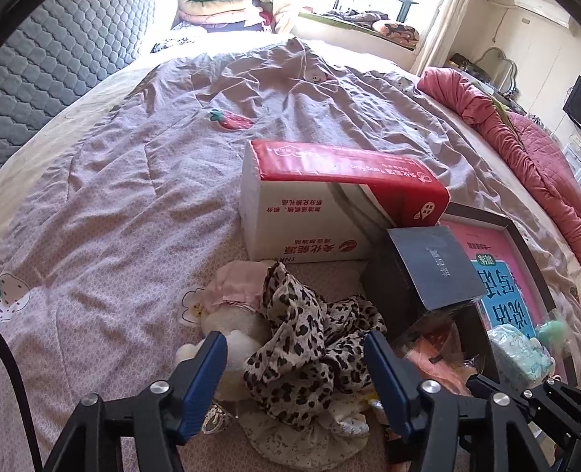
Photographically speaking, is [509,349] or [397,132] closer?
[509,349]

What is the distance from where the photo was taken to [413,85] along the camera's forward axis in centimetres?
64.3

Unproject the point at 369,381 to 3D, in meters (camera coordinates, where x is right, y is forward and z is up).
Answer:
(0.045, 0.126, -0.082)

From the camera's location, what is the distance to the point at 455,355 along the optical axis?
18.7cm

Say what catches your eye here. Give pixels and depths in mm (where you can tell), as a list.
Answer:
- pink cloth (236,287): 156 mm
- cream plush toy (232,332): 133 mm
- red-and-white tissue box (321,201): 175 mm
- pink quilt (552,172)
- leopard-print scarf (299,344): 111 mm
- dark box (434,268): 169 mm

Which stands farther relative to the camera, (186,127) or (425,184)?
(186,127)

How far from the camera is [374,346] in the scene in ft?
0.310

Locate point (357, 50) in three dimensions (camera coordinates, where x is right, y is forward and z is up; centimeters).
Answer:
(69.5, 222.6, 206.0)

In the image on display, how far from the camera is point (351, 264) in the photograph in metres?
0.236

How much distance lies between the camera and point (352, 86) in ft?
2.061

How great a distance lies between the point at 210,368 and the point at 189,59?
2.040 ft

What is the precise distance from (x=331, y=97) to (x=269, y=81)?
133 mm

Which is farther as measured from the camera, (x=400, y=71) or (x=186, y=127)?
(x=400, y=71)

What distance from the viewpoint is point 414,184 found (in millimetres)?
197

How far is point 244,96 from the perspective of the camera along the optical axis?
0.415 metres

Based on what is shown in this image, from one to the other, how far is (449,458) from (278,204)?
0.526 ft

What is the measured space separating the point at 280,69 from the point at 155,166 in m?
0.384

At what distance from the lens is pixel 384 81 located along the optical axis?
2.189 ft
